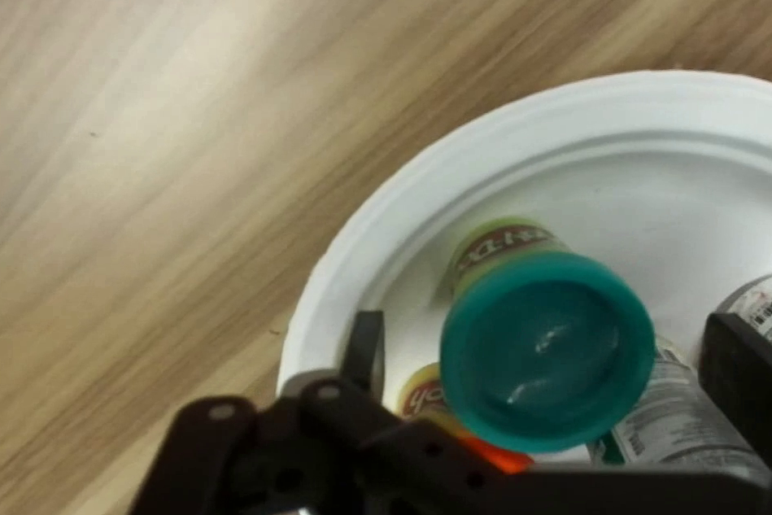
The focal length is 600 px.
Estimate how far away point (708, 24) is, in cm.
16.5
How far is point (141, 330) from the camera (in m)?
0.20
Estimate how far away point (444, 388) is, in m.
0.14
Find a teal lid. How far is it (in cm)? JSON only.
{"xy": [547, 354], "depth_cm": 14.4}
